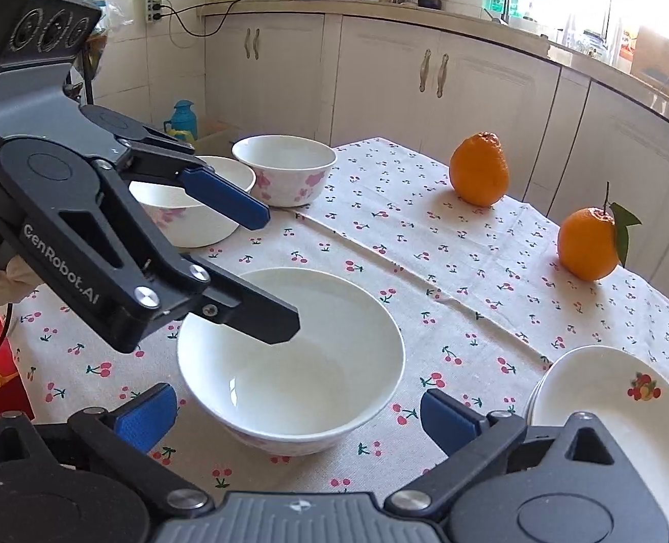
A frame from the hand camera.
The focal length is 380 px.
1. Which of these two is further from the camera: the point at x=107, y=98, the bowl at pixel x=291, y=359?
The point at x=107, y=98.
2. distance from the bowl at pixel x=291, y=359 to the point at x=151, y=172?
About 4.9 in.
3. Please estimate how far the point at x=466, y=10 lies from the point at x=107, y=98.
About 63.5 in.
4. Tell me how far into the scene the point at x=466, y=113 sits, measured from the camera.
About 40.7 in.
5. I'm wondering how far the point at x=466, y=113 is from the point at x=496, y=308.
About 36.3 in.
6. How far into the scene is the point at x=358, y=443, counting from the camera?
About 7.7 in.
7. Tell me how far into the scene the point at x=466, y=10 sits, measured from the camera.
About 48.8 in.
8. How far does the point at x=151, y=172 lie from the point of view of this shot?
About 7.0 in.
